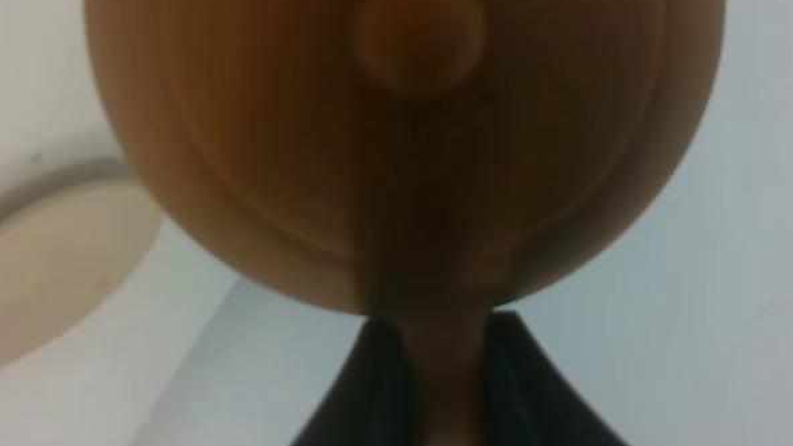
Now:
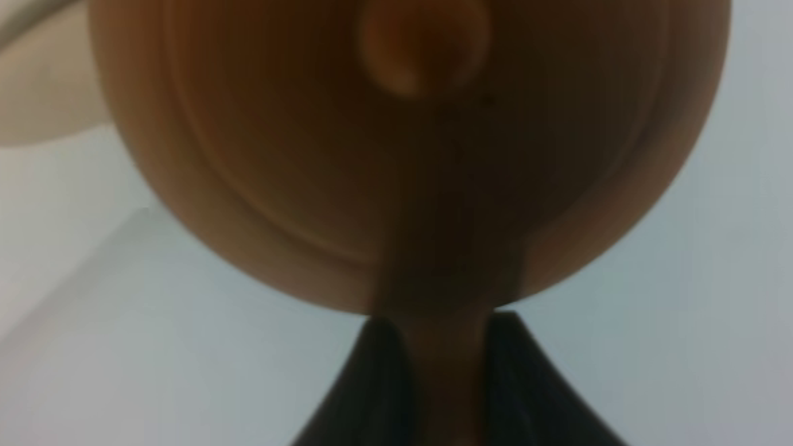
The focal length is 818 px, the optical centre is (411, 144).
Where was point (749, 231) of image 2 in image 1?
[775, 285]
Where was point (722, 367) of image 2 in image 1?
[789, 434]
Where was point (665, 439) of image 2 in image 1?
out of view
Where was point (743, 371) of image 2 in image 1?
out of view
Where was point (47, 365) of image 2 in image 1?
out of view
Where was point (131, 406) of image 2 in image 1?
out of view
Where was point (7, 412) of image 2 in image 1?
out of view
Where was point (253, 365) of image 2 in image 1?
out of view
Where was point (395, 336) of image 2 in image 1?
on the gripper
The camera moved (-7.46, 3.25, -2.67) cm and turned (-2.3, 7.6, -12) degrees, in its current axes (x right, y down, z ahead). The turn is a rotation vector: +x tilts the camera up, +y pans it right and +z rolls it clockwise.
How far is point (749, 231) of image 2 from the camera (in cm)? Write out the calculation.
In image 1: (775, 285)
Lens distortion: small
Corrected for the turn = (775, 285) rotated by (2.3, -7.6, 12) degrees = (619, 304)
Parallax in x = 619 - 749 = -130 px
Pixels from centre = 619 - 411 = 208 px
Depth = (focal length * move right - pixels from centre * move ahead) / parallax = (818 * (-7.46) - 208 * (-2.67)) / (-130) = (-6102.28 - (-555.36)) / (-130) = -5546.92 / (-130) = 42.7 cm
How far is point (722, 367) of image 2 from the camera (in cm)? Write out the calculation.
In image 1: (789, 434)
Lens distortion: small
Corrected for the turn = (789, 434) rotated by (2.3, -7.6, 12) degrees = (601, 442)
Parallax in x = 601 - 722 = -121 px
Pixels from centre = 601 - 411 = 190 px
Depth = (focal length * move right - pixels from centre * move ahead) / parallax = (818 * (-7.46) - 190 * (-2.67)) / (-121) = (-6102.28 - (-507.3)) / (-121) = -5594.98 / (-121) = 46.2 cm
